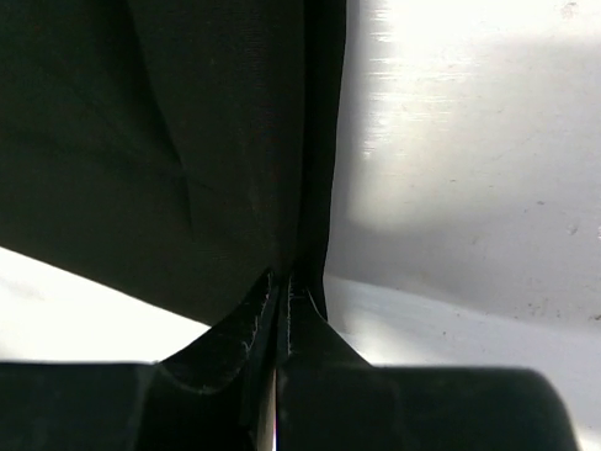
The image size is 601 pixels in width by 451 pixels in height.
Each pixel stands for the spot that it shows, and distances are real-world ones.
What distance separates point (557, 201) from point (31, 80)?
163mm

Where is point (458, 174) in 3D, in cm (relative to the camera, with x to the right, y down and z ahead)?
(3.7, -1.2, 11.2)

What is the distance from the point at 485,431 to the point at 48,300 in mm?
283

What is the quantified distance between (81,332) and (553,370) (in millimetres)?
238

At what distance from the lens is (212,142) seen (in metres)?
0.14

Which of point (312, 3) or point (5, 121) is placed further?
point (5, 121)

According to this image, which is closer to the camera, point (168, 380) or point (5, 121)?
point (168, 380)

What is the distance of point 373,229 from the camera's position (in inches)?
5.23

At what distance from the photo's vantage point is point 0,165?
0.21m

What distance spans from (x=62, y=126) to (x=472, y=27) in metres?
0.14

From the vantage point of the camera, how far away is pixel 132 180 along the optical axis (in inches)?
6.54

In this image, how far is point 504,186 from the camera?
108 millimetres

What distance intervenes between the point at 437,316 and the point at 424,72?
0.07 m

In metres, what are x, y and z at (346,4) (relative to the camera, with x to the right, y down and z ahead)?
(0.010, -0.047, 0.102)

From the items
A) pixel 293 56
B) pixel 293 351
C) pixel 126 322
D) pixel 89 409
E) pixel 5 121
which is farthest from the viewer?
pixel 126 322

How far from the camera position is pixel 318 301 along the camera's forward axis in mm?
153

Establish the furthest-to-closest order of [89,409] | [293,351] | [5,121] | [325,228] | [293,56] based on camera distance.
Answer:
[5,121], [325,228], [293,56], [293,351], [89,409]

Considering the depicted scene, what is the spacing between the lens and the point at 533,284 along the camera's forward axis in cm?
11.8

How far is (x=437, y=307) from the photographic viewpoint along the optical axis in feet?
0.45

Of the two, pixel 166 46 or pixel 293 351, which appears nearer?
pixel 293 351

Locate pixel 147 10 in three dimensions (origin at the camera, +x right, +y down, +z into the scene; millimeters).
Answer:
(-39, -55, 123)

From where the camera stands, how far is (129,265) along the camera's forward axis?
19.8 cm

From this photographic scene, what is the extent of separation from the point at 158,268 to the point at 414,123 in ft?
0.39
